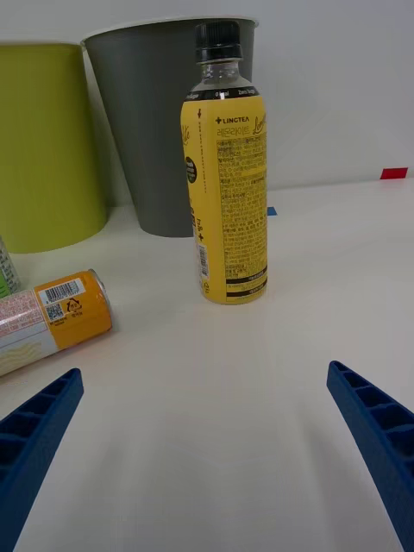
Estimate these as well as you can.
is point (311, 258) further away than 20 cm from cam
Yep.
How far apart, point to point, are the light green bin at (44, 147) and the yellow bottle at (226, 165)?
Approximately 26.1 cm.
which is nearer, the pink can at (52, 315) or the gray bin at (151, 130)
The pink can.
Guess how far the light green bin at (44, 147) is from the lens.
Approximately 38.6 cm.
